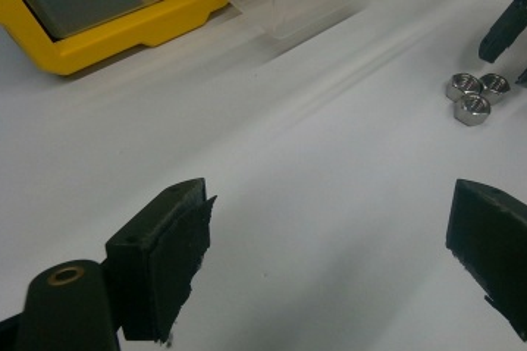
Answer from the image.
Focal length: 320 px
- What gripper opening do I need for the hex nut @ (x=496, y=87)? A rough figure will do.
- about 21 millimetres
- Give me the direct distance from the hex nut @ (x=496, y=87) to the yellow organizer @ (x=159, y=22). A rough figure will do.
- about 269 millimetres
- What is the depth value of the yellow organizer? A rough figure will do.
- about 254 millimetres
